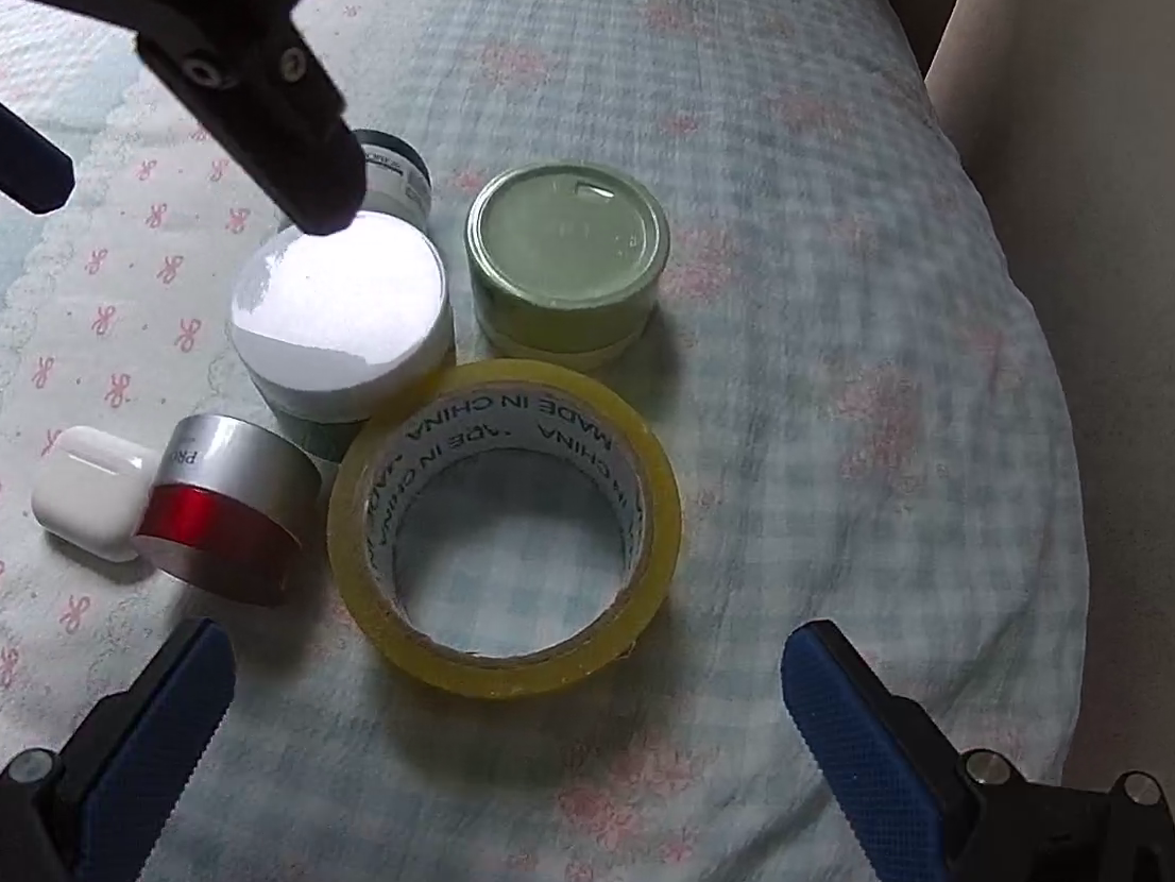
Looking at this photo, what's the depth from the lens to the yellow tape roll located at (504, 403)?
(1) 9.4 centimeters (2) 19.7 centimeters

2

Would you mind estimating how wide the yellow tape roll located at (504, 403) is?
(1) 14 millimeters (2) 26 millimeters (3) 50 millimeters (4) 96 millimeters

4

